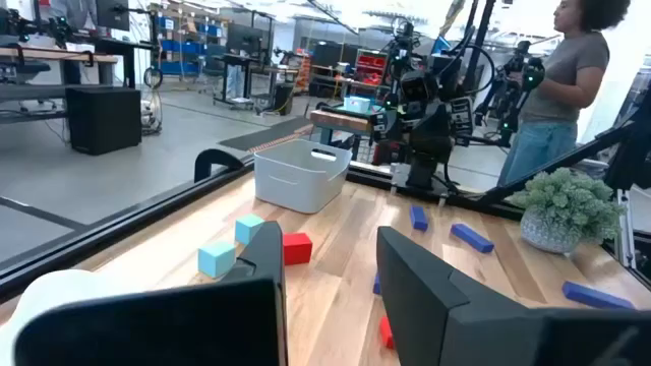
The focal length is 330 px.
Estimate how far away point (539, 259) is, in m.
0.545
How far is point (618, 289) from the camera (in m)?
0.492
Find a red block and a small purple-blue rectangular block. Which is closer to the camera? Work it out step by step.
Red block: pixel (297, 243), depth ≈ 41.6 cm
Small purple-blue rectangular block: pixel (464, 233), depth ≈ 57.0 cm
Compare the depths: 41.6 < 57.0
Closer: red block
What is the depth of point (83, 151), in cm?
293.2
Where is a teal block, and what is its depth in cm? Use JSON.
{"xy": [218, 253], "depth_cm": 36.6}
